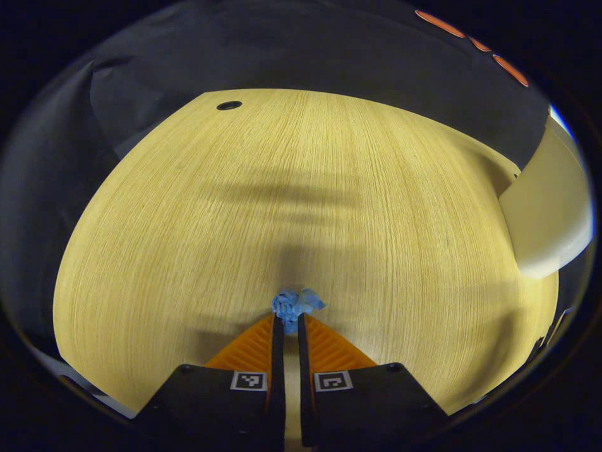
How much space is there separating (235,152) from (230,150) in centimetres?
1.2

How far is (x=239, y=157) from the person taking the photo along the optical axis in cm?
25.2

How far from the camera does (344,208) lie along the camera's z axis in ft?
0.70

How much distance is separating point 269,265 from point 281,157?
16.4 cm

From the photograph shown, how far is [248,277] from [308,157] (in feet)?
0.63

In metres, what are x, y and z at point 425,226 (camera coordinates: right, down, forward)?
(0.149, 0.000, 0.210)

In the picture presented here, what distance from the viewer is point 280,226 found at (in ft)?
0.64

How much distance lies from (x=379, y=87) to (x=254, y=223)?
1.689 feet

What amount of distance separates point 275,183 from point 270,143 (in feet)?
0.31

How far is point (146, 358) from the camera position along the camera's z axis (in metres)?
0.10

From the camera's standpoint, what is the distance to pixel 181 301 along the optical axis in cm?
14.4

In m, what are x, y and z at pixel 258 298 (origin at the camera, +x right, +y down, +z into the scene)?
(-0.035, 0.068, 0.154)

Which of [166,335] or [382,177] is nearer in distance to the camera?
[166,335]

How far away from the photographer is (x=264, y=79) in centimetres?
39.2

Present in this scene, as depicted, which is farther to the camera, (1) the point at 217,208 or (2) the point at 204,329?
(1) the point at 217,208

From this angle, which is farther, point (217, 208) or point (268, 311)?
point (217, 208)

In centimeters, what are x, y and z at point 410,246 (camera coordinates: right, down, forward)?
(11.8, 2.4, 19.4)

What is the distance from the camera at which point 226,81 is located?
385 mm

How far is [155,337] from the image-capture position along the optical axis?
120 millimetres

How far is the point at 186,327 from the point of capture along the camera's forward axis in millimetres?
132
